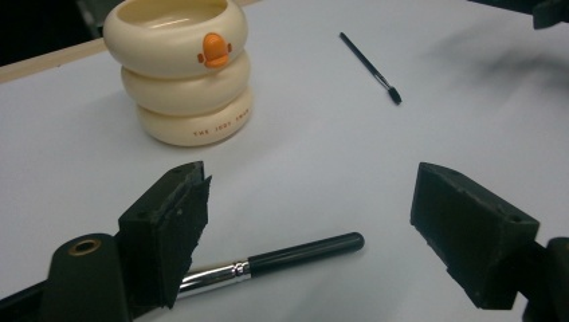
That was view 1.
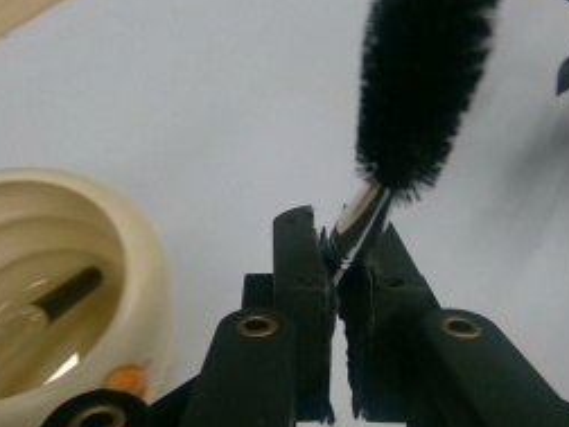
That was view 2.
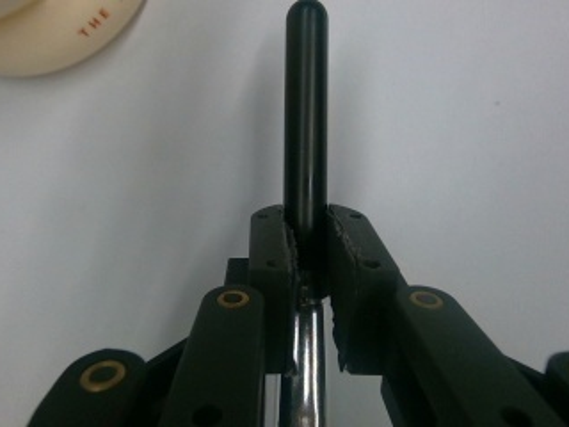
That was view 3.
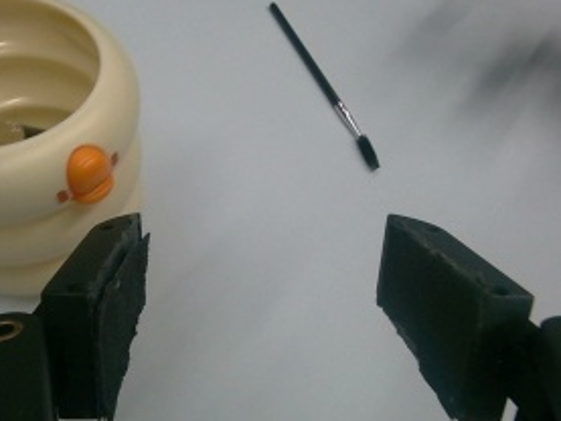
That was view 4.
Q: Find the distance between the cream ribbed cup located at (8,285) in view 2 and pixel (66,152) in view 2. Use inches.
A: 4.0in
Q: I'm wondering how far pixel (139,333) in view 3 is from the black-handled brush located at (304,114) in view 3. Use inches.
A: 3.9in
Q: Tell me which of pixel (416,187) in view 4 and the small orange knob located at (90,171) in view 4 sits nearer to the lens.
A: the small orange knob located at (90,171) in view 4
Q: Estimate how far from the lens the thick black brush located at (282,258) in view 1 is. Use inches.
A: 6.8in
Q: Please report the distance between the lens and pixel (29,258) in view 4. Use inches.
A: 6.1in
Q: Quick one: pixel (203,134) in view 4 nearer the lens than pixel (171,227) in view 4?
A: no
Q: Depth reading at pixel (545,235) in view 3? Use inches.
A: 5.2in
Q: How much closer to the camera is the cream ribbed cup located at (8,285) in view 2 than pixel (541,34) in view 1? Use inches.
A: 8.1in
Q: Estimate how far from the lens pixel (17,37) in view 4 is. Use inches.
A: 6.8in
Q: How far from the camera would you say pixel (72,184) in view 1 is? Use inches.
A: 8.6in
